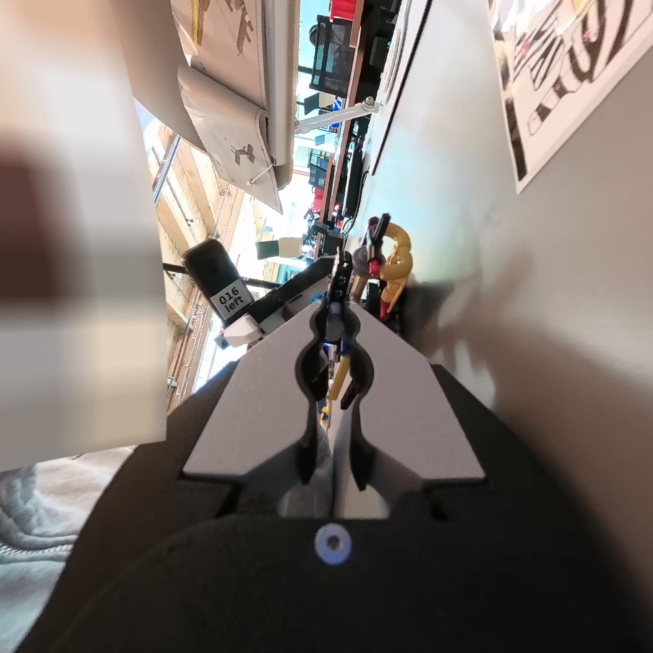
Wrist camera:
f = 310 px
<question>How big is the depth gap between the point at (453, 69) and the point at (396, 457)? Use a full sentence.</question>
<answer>Subtracting the depth of the point at (396, 457) from that of the point at (453, 69) gives 5 inches.</answer>
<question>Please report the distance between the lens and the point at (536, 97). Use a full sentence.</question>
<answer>The distance from the camera to the point at (536, 97) is 4 inches.</answer>
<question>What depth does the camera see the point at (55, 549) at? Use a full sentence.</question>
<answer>The distance between the lens and the point at (55, 549) is 11 inches.</answer>
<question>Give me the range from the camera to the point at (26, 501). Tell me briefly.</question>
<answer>The depth of the point at (26, 501) is 11 inches.</answer>
